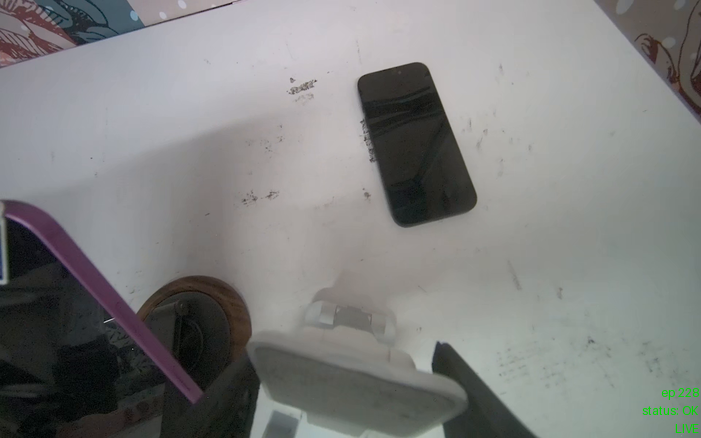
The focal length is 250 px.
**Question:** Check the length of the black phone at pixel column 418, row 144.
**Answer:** It's 5.8 inches long.

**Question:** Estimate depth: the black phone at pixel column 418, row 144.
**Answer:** Somewhere near 8.7 inches.

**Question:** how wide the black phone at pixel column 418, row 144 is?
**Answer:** About 2.9 inches.

